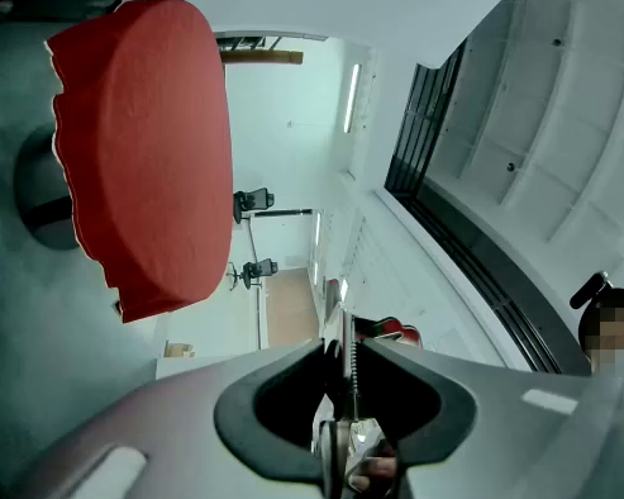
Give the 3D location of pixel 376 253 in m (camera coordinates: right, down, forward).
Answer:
(1.127, 0.077, 3.210)

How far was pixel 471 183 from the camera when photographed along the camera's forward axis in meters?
4.004

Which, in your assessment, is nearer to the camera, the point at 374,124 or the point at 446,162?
the point at 374,124

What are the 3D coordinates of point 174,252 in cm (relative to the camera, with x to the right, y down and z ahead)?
(-33.7, 0.7, 42.5)

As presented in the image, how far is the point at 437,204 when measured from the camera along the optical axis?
4.292m

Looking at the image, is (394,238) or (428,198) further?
(428,198)

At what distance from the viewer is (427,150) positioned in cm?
279.5

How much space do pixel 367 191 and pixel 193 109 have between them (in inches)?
120.20

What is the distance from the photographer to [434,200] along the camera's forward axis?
436.5cm

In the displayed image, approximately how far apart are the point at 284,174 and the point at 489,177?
5133mm

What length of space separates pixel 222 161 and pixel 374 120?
2389 mm

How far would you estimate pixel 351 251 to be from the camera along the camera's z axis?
4237 millimetres

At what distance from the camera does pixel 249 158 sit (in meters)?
3.665

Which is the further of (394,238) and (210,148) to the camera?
(394,238)

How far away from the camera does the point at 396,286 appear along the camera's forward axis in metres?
2.569

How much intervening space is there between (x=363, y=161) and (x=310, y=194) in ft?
6.384

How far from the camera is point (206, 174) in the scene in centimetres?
68.4

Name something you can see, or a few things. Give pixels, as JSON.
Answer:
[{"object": "blade", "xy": [348, 334]}, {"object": "red table", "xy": [148, 160]}]
